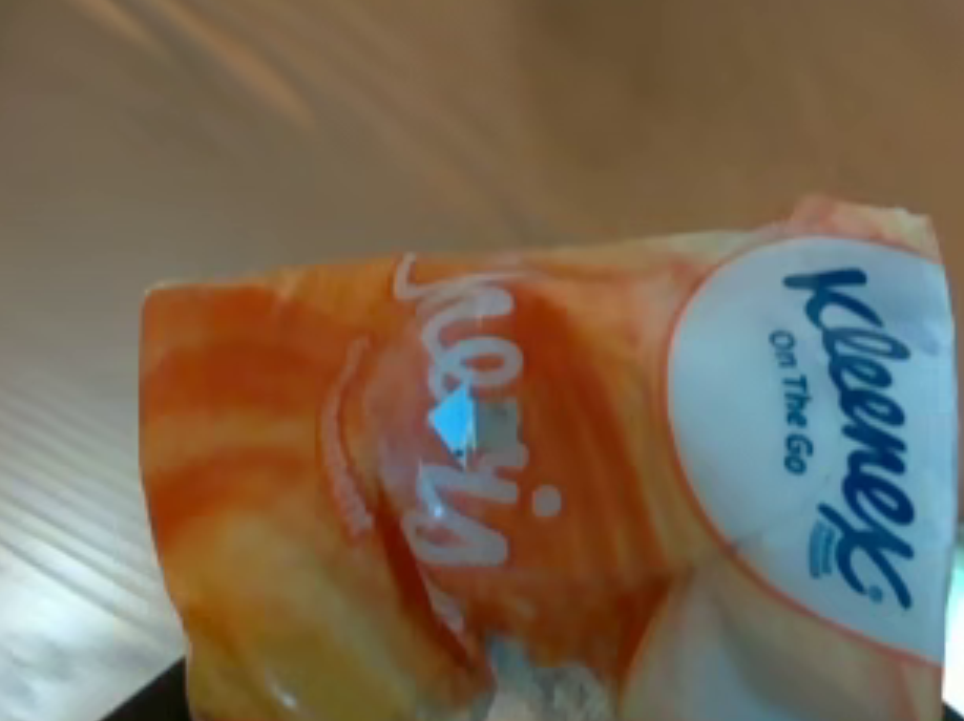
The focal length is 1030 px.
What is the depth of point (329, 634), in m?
0.08
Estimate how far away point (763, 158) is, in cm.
37.4
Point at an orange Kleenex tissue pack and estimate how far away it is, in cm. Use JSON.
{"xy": [556, 473], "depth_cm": 7.7}
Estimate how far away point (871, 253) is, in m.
0.08
